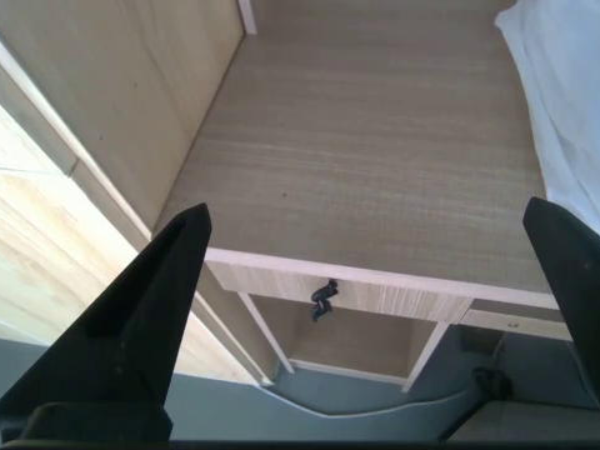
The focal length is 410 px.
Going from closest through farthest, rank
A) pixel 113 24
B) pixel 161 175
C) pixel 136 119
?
pixel 113 24 → pixel 136 119 → pixel 161 175

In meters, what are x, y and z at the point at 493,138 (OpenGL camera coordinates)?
(0.201, 0.090, -0.414)

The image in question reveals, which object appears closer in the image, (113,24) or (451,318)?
(113,24)

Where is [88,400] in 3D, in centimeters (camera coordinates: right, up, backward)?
(-3.7, -3.1, -7.3)

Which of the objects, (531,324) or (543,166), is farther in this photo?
(531,324)

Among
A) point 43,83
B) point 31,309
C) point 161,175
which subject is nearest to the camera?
point 43,83

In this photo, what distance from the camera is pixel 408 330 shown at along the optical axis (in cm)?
87.3

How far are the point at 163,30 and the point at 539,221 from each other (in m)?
0.357

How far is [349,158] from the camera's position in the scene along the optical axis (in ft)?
1.356

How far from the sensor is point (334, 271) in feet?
1.196

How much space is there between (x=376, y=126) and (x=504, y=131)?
13.4 cm

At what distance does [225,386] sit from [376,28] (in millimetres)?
822

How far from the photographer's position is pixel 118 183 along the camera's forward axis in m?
0.333

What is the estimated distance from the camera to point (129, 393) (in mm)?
83

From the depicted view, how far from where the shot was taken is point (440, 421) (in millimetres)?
874

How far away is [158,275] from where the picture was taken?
0.095m

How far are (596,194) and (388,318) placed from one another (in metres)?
0.643

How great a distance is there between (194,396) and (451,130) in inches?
33.11

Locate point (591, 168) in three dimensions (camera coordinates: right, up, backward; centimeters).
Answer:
(21.7, 4.2, -28.8)

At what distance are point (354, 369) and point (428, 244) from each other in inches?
22.52

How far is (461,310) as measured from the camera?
1.364 feet

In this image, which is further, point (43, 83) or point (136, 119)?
point (136, 119)

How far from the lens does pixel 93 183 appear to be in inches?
12.46
